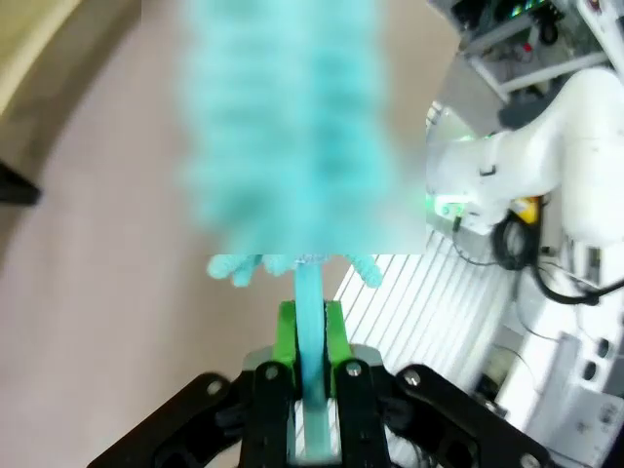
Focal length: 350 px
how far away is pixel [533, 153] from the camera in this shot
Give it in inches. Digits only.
17.1
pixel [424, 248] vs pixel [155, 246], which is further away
pixel [424, 248]
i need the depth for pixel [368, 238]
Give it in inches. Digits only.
4.3
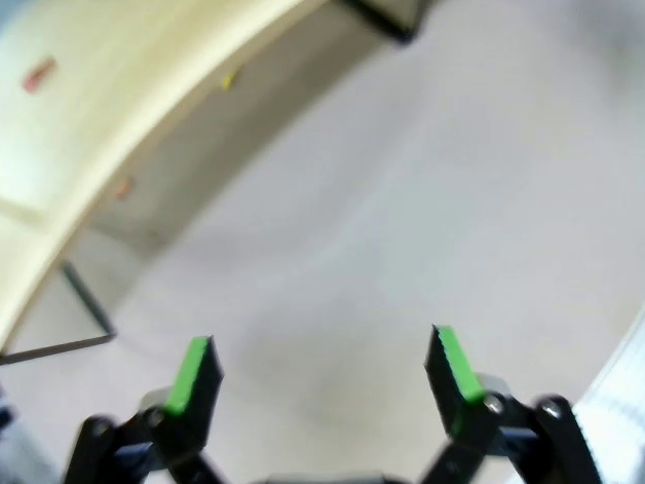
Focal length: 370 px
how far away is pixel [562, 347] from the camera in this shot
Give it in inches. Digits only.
12.1
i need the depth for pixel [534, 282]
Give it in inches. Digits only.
12.3
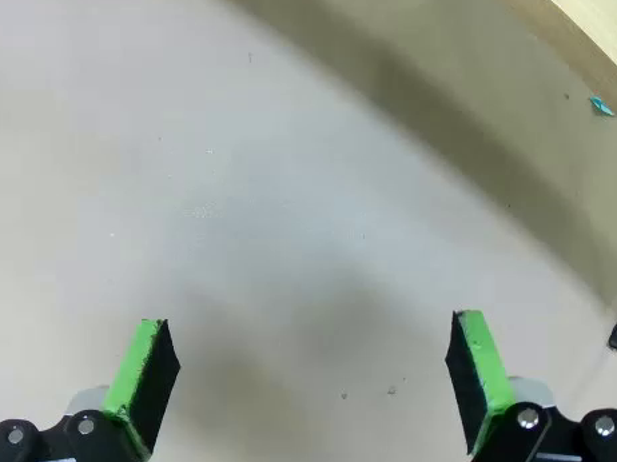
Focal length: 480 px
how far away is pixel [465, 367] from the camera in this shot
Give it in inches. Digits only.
4.6
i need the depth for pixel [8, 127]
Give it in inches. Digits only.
8.8
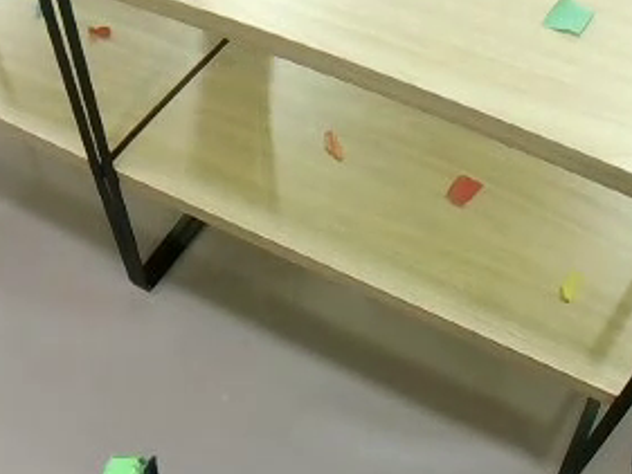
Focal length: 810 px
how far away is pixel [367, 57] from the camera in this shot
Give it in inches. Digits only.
15.5
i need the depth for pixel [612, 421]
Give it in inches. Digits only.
19.3
